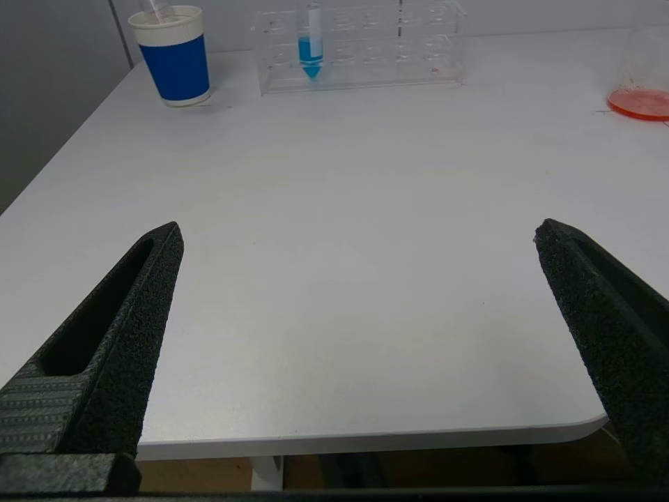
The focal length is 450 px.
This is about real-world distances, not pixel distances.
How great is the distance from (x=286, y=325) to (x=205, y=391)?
5.9cm

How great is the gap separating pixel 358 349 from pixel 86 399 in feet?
0.639

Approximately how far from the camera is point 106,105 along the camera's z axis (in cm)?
54.1

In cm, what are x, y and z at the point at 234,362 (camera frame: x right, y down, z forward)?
(-5.6, 6.3, 25.3)

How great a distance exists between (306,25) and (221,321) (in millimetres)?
385

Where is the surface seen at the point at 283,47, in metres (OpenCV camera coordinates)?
(-0.062, -0.246, 0.538)

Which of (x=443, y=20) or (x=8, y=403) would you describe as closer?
(x=8, y=403)

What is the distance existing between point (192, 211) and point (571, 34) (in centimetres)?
59.9

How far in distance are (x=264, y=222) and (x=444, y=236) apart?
135 mm

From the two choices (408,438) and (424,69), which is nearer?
(408,438)

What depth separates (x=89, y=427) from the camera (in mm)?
71

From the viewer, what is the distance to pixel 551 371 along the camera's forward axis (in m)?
0.237

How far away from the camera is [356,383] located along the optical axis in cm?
23.8

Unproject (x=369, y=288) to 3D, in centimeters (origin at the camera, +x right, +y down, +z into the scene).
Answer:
(2.2, 2.4, 28.9)

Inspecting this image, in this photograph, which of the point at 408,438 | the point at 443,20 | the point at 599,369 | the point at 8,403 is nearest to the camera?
the point at 8,403

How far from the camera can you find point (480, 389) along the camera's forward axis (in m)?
0.232

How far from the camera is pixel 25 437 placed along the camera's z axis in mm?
63

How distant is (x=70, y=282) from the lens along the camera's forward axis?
30.9 cm

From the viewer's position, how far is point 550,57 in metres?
0.572

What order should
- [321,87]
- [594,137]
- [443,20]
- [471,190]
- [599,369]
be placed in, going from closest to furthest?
[599,369] → [471,190] → [594,137] → [321,87] → [443,20]

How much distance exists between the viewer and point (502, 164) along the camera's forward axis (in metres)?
0.387

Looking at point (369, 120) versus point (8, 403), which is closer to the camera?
point (8, 403)

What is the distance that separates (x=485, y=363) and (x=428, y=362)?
0.099 ft
